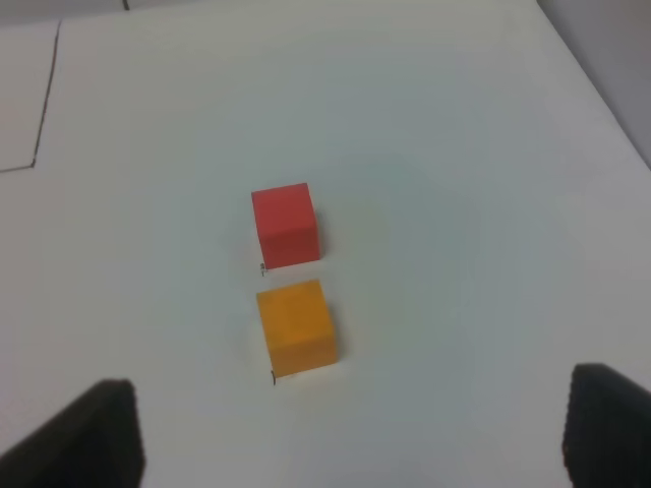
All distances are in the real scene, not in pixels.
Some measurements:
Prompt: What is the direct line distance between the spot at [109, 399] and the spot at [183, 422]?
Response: about 29.2 centimeters

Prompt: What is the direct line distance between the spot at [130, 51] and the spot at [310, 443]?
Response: about 45.5 centimeters

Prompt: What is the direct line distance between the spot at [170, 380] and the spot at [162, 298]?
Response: about 6.6 centimeters

